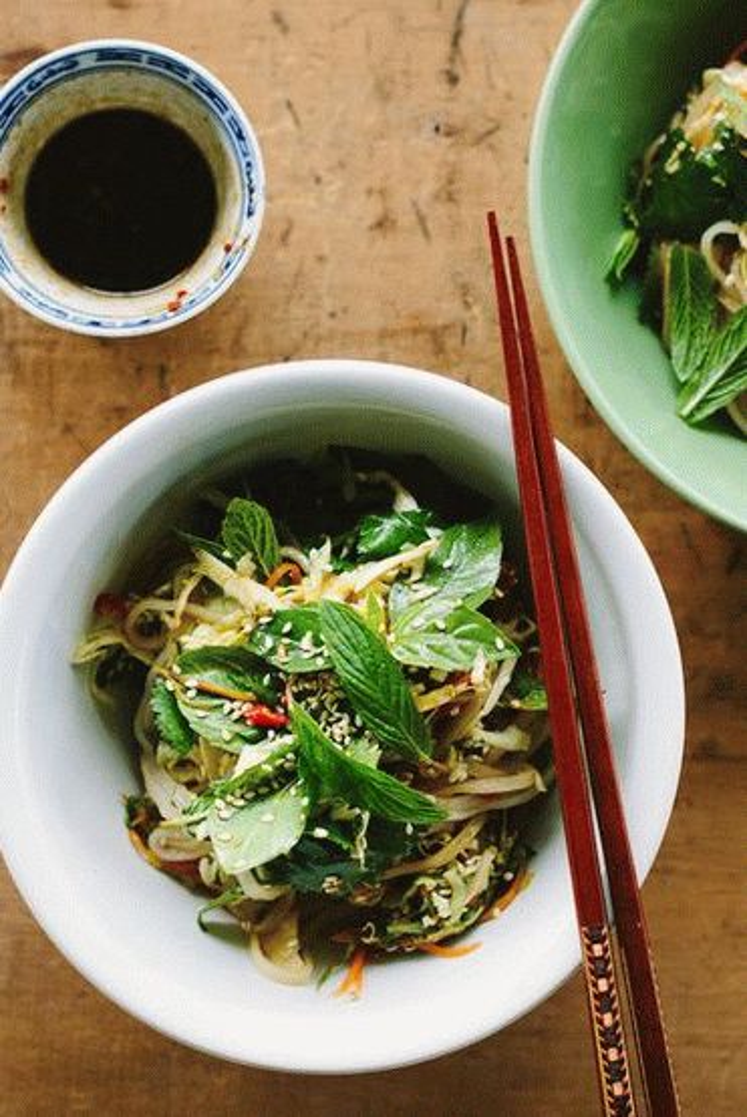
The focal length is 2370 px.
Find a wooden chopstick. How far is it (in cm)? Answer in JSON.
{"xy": [566, 727], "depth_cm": 51.9}
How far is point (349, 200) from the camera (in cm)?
63.1
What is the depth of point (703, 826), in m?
0.633
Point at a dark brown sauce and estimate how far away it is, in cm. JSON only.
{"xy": [119, 200], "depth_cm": 63.8}
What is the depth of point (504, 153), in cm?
63.2
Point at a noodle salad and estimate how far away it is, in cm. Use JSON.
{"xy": [331, 717], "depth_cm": 55.0}
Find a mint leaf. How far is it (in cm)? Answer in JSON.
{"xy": [373, 683], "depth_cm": 53.7}
